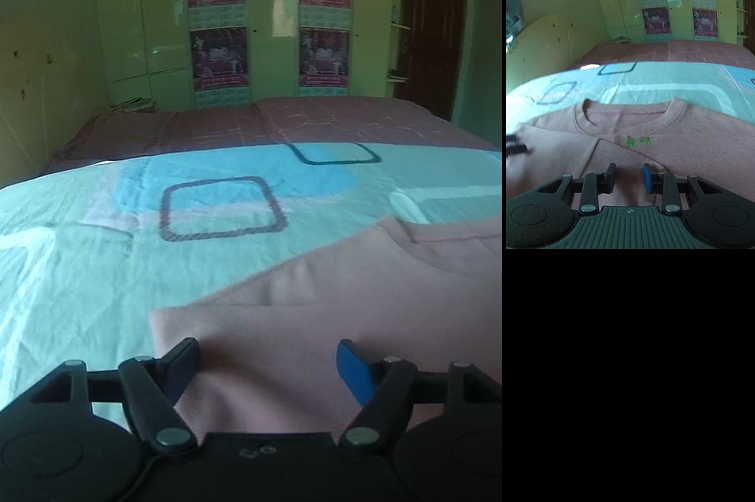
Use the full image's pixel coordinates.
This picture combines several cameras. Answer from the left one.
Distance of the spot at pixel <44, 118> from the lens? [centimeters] Its depth is about 99 centimeters.
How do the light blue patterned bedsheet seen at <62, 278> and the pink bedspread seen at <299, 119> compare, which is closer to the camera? The light blue patterned bedsheet is nearer the lens.
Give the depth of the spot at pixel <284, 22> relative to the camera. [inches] I'd estimate 70 inches.
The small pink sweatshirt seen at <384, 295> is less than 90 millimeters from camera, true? No.
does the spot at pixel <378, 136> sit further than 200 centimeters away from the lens No.
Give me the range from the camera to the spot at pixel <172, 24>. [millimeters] Its depth is about 1685 millimeters.
